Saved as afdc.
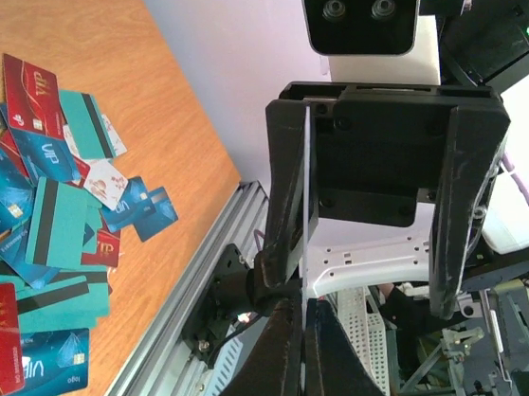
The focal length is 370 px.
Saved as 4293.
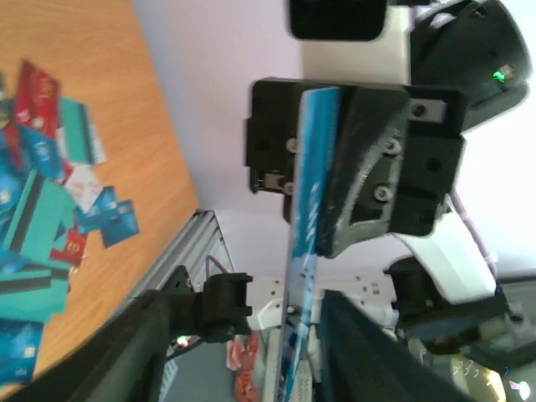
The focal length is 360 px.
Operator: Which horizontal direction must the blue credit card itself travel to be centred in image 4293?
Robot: Right
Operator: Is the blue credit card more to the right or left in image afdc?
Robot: Left
